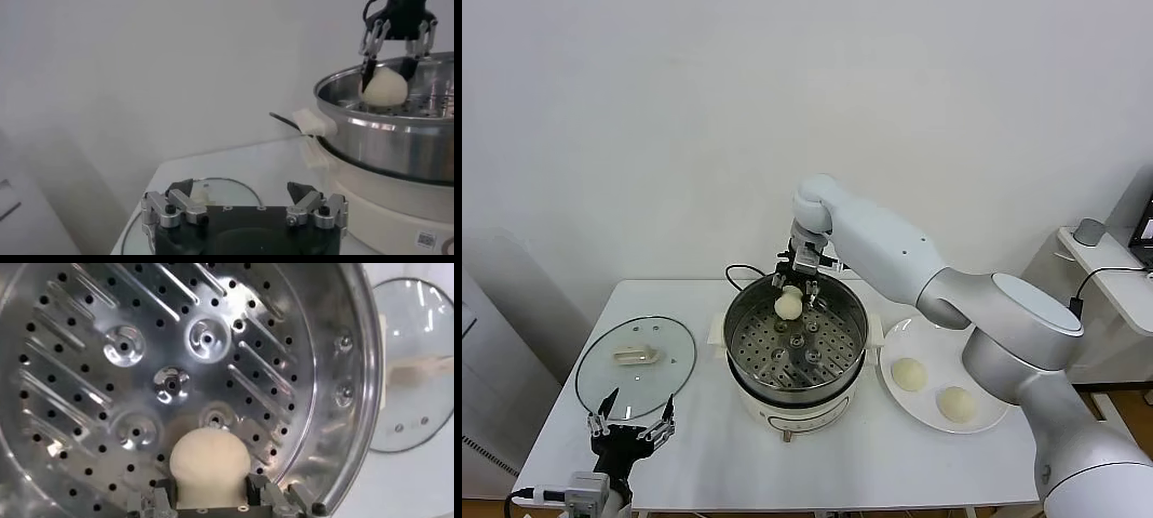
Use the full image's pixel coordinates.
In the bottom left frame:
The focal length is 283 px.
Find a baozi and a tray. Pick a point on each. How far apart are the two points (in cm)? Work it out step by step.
Baozi: at (209, 463), depth ~ 22.6 cm
Tray: at (94, 409), depth ~ 23.1 cm
Difference across the image ~ 10.4 cm
Depth difference = 23.1 - 22.6 = 0.5 cm
Total distance = sqrt(difference across the image**2 + depth difference**2) = sqrt(10.4**2 + 0.5**2) = 10.4 cm
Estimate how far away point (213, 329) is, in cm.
24.2
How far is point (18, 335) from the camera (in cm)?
21.1
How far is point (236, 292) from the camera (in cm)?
24.3
